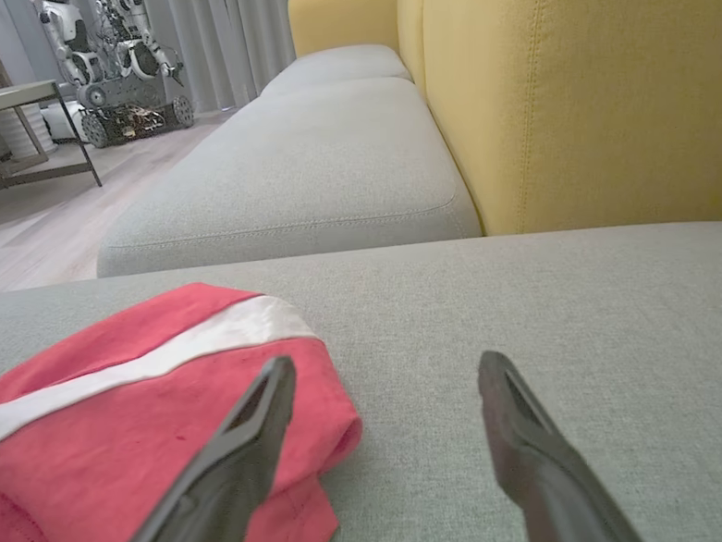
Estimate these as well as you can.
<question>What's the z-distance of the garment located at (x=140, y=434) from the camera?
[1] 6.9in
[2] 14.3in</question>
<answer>[1] 6.9in</answer>
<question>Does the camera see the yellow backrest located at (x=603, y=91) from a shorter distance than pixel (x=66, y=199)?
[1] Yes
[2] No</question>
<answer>[1] Yes</answer>
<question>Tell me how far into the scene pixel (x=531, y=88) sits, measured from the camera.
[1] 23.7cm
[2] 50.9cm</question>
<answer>[2] 50.9cm</answer>
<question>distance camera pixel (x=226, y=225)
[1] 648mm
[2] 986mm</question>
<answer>[1] 648mm</answer>
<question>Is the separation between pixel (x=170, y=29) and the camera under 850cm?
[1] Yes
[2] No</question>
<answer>[1] Yes</answer>
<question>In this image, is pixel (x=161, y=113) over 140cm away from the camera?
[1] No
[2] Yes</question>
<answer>[2] Yes</answer>
